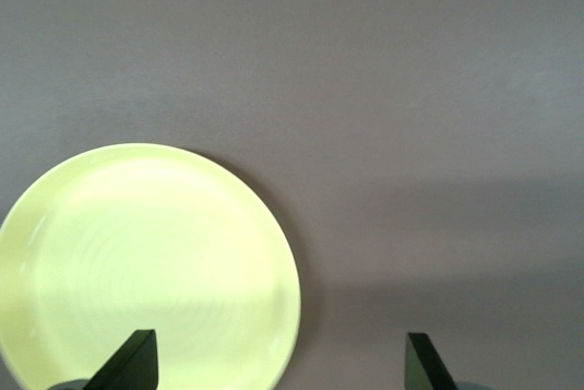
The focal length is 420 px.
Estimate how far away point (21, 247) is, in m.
0.247
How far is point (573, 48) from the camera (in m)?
0.244
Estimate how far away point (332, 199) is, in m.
0.254
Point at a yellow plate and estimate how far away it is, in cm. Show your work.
Pixel: (130, 237)
Endpoints: (4, 221), (288, 360)
Apparent size = √((288 - 4)² + (360 - 221)²) = 316 px
True size ≈ 18.4 cm
Distance = focal length · true size / apparent size = 420 · 18.4 / 316 = 24.5 cm
